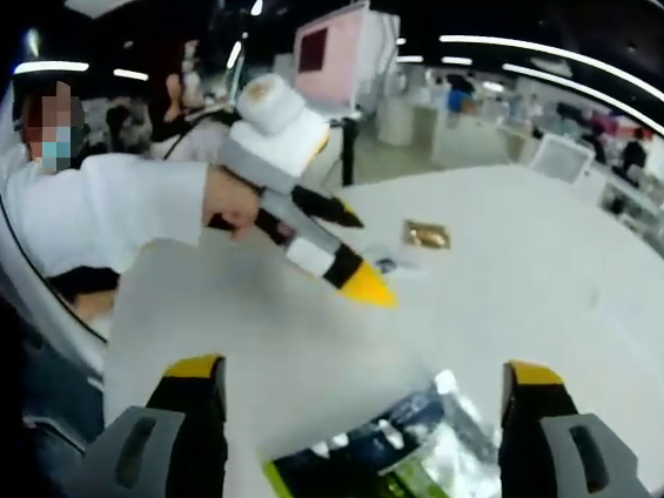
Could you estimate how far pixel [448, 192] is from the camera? Approx. 0.452 meters
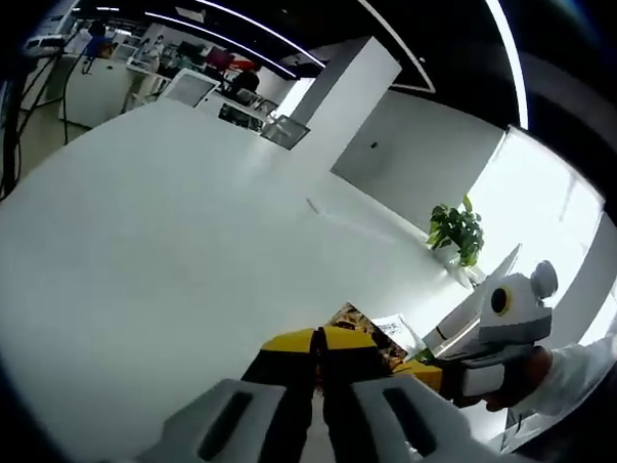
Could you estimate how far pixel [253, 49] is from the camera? Approx. 4.089 meters
